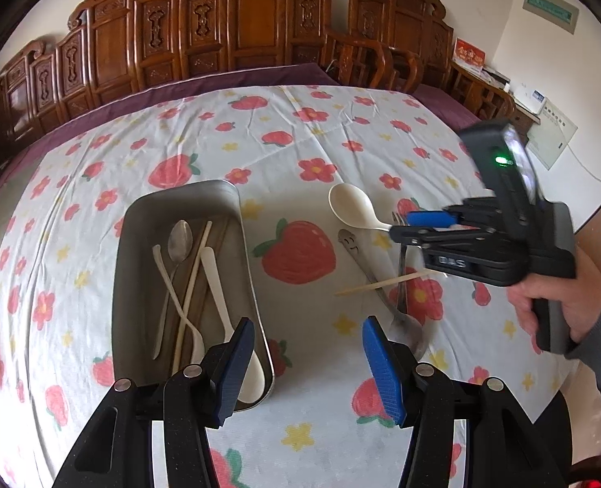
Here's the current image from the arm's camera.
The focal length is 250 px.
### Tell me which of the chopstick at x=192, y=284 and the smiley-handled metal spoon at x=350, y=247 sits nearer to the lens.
The chopstick

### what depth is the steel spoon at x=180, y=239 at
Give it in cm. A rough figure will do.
24 cm

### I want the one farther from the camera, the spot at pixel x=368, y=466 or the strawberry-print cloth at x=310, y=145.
The strawberry-print cloth at x=310, y=145

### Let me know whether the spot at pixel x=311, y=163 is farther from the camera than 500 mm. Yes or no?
No

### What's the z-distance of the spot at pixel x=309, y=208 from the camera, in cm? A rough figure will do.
30 cm

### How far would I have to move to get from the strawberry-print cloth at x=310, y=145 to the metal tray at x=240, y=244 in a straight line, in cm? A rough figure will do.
21 cm

